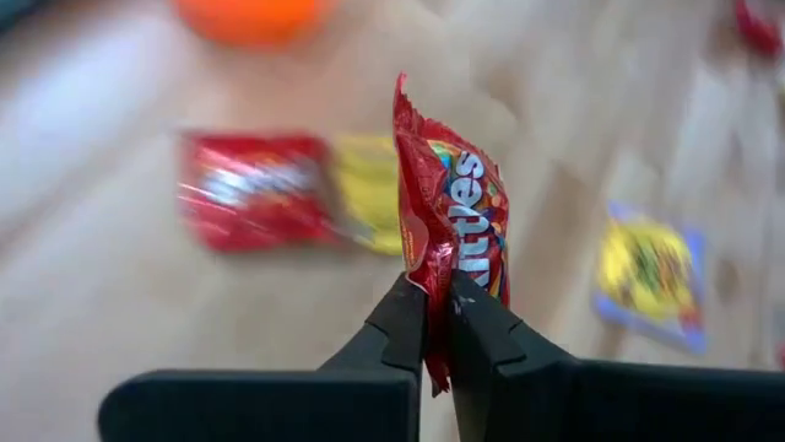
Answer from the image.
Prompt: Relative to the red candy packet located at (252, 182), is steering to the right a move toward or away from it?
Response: away from

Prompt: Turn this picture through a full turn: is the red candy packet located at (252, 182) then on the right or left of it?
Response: left

